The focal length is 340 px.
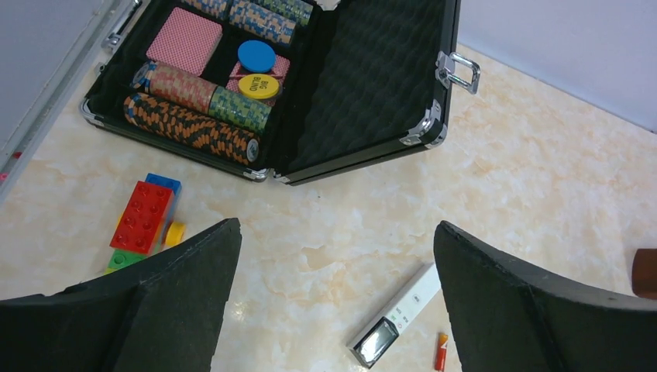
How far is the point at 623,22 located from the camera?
0.56 metres

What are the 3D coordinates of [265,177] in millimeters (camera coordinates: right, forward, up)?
(-81, 397, 10)

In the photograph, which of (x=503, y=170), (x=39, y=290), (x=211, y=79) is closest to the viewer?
(x=39, y=290)

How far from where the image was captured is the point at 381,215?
455 mm

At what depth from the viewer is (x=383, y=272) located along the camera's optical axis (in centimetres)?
42.8

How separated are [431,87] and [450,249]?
15.6 centimetres

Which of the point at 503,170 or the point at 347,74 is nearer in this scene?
the point at 347,74

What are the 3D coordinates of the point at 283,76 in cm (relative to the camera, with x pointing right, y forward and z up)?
(-6.9, 45.4, 14.9)

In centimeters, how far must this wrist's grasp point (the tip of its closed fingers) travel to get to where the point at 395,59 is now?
21.7

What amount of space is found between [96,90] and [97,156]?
0.07 m

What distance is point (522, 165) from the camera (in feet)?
1.88

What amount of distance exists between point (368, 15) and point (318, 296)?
0.35 metres

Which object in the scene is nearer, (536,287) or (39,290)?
(536,287)

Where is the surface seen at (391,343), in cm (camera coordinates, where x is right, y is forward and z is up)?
(6.6, 37.8, -17.9)

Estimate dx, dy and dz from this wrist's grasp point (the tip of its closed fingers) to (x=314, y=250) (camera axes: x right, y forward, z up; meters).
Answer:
(-0.024, 0.261, -0.060)

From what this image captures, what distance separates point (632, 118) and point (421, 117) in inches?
30.92

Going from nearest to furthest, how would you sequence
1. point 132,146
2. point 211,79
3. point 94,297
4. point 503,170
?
point 94,297 → point 132,146 → point 211,79 → point 503,170

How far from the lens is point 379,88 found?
12.21 inches

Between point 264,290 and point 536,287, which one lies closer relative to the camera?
point 536,287

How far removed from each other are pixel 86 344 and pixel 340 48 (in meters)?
0.43

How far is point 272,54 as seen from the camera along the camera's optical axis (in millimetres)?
453

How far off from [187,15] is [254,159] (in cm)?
21.7

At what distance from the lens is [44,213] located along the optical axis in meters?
0.34

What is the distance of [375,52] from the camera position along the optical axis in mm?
350

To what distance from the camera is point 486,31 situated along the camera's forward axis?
24.55 inches

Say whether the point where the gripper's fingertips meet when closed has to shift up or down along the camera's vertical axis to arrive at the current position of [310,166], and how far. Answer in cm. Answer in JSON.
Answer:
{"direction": "up", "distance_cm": 3.9}

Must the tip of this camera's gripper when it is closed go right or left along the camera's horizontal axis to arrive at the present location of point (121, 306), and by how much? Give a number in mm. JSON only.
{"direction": "left", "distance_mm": 44}
